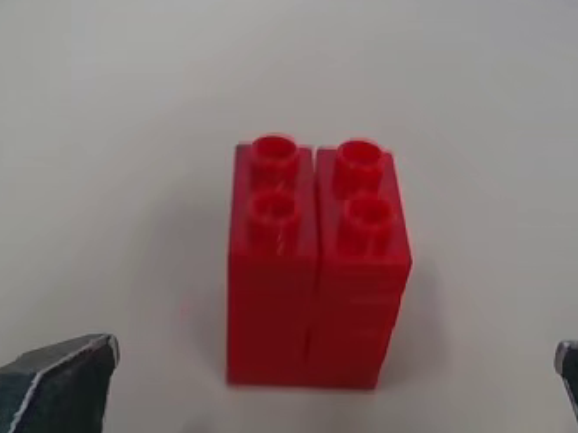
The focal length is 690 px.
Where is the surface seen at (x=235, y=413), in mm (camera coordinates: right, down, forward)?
(-10, 37, 126)

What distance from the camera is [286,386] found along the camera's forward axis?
13.1 cm

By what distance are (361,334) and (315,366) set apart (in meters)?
0.012

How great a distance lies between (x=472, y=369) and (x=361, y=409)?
25mm

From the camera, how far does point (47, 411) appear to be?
0.235 ft

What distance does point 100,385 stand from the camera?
0.302ft

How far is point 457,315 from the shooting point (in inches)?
5.74

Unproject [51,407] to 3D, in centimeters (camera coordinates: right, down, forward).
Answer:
(-2.5, 2.1, 7.2)

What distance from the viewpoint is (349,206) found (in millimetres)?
115

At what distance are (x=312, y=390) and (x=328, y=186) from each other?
1.54 inches

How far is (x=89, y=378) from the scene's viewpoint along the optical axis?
8.7cm

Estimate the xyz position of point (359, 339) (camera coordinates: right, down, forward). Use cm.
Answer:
(1.3, 2.2, 12.2)

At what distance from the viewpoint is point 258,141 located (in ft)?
0.413

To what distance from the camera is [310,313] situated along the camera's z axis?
0.390 ft

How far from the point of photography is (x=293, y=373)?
0.129 meters
